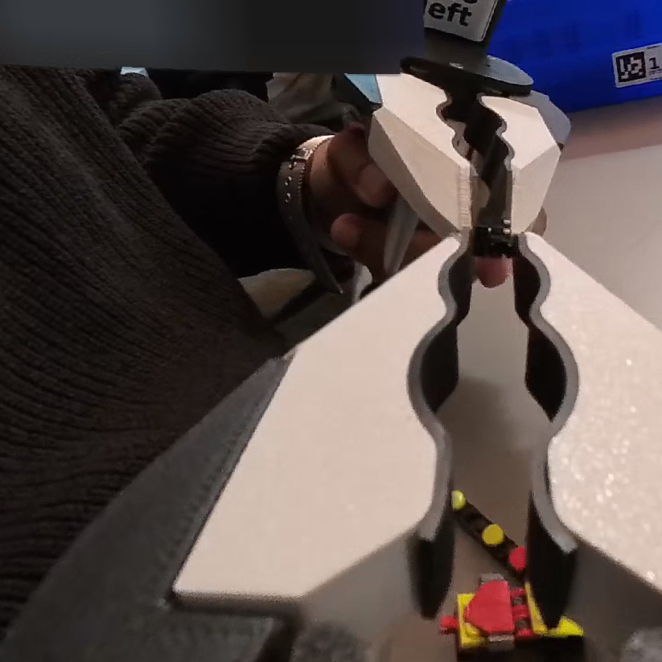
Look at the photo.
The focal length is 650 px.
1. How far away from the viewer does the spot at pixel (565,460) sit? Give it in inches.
3 inches
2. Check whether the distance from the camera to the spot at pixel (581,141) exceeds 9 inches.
yes
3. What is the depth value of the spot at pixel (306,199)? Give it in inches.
13 inches
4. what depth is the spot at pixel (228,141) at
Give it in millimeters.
355 millimeters
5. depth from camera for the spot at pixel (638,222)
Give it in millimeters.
361 millimeters
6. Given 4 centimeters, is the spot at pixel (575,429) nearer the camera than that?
no
